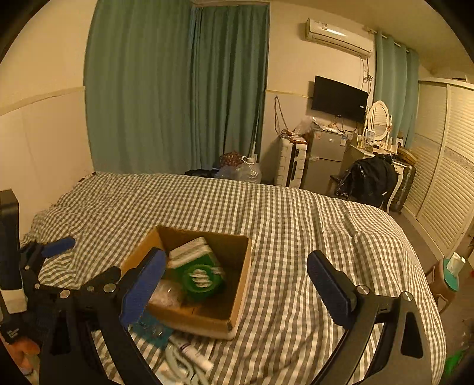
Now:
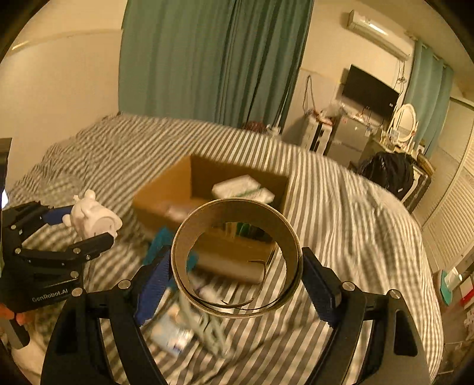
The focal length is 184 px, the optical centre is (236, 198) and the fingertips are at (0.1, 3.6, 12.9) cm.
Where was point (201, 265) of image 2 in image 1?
[179, 329]
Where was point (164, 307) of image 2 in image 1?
[157, 363]
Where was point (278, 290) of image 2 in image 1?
[251, 342]
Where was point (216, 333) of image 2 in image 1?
[201, 381]
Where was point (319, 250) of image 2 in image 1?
[289, 299]
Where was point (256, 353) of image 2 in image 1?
out of view
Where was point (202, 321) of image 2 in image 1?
[188, 373]
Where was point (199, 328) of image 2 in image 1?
[186, 379]
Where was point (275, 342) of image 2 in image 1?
out of view
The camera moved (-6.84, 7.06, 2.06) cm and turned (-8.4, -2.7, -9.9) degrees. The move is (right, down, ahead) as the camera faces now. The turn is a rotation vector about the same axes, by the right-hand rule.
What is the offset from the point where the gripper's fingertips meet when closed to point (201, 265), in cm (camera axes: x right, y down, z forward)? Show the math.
In image 1: (179, 329)
Lens distortion: too large to triangulate
Depth: about 26.9 cm
Right of the camera: about -5.5 cm
Down from the camera: about 10.3 cm
From the fingertips = (right, down, depth) - fingertips = (-5.5, 10.3, 26.9) - (0.1, 3.6, 12.9) = (-5.6, 6.7, 14.0) cm
Would the fingertips close on that exact spot? no
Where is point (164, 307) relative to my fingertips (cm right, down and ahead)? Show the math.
In image 1: (157, 363)
Lens distortion: too large to triangulate
Depth: about 22.9 cm
Right of the camera: about -11.1 cm
Down from the camera: about 16.7 cm
From the fingertips = (right, down, depth) - fingertips = (-11.1, 16.7, 22.9) - (0.1, 3.6, 12.9) = (-11.2, 13.1, 10.0) cm
Would the fingertips close on that exact spot? no
